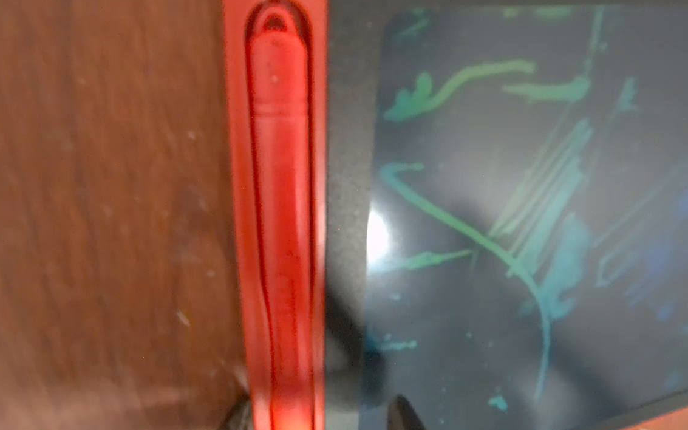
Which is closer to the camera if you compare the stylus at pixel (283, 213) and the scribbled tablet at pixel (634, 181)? The stylus is in front.
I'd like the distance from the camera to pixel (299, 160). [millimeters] That's 67 mm.
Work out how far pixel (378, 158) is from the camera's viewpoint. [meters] The camera is 0.073 m from pixel (378, 158).
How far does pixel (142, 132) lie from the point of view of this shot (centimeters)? Approximately 6.2 cm.
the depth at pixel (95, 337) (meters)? Pixel (95, 337) sits about 0.077 m away.
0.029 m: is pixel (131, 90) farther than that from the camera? yes
